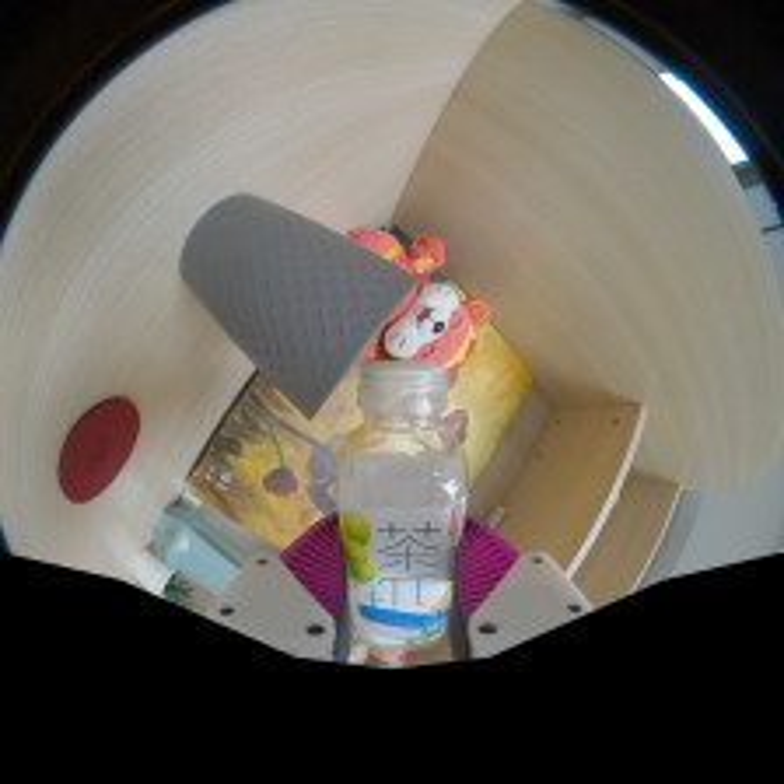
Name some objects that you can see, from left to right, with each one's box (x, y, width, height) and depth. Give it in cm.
light blue container: [154, 504, 91, 91]; 29.1 cm
green potted plant: [164, 574, 28, 35]; 27.0 cm
gray textured cup: [182, 196, 234, 220]; 10.6 cm
yellow floral painting: [189, 322, 343, 224]; 37.9 cm
red plush toy: [350, 231, 140, 140]; 34.1 cm
wooden shelf: [497, 406, 147, 172]; 43.9 cm

